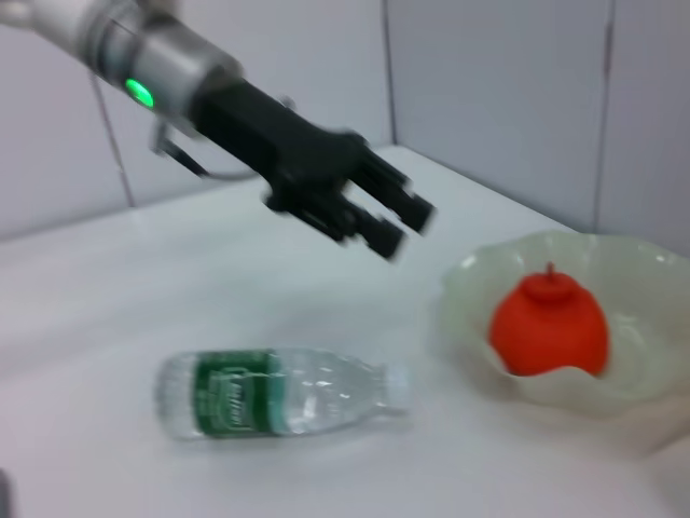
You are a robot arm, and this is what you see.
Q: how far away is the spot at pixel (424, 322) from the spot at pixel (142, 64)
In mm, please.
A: Just about 316 mm.
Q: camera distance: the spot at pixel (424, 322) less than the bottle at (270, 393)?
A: No.
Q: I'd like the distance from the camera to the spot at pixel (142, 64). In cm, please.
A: 40 cm, roughly.
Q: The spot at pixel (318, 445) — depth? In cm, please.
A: Around 46 cm.
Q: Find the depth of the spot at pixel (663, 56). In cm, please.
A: Maybe 56 cm.
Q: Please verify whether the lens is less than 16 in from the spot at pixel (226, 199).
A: No.
